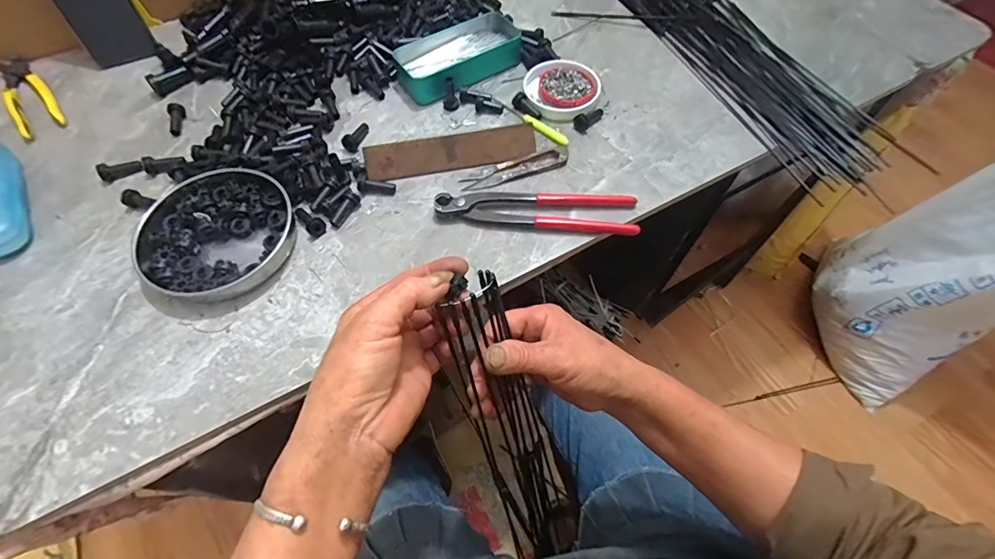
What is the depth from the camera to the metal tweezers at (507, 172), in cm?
46.9
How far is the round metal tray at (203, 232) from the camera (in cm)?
42.5
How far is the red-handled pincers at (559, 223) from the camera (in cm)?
43.7
